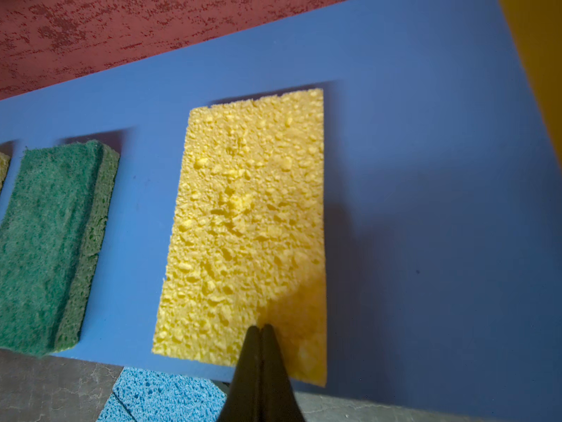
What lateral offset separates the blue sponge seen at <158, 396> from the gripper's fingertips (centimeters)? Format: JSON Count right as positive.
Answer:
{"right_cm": -9.9}
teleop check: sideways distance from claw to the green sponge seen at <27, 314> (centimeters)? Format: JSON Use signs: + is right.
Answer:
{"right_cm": -12.3}
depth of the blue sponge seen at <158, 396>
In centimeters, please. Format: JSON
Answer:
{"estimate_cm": 24.5}
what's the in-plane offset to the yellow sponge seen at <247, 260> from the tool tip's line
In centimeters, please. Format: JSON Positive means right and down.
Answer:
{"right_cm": -0.3, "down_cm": -2.1}
